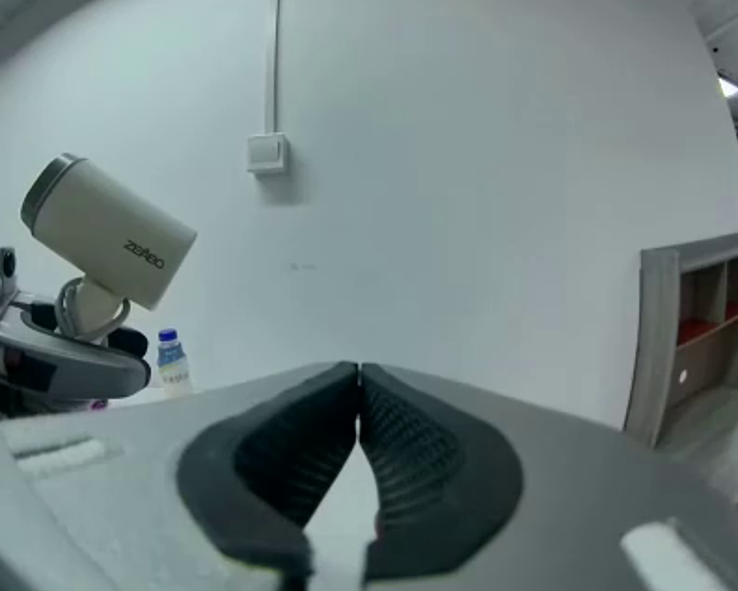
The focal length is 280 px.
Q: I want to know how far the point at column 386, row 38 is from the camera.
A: around 0.537 metres
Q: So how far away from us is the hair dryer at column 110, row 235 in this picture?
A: around 0.136 metres
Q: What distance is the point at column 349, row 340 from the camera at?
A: around 0.680 metres
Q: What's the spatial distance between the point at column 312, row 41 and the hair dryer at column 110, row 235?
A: around 0.738 metres
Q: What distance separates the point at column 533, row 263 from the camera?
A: around 0.663 metres
